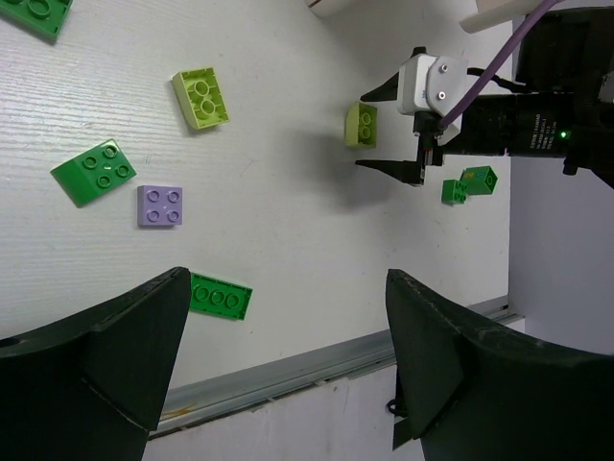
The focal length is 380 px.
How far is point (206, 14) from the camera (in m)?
0.339
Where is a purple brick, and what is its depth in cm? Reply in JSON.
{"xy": [160, 204], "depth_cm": 30.5}
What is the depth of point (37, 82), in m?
0.267
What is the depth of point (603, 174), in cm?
29.6
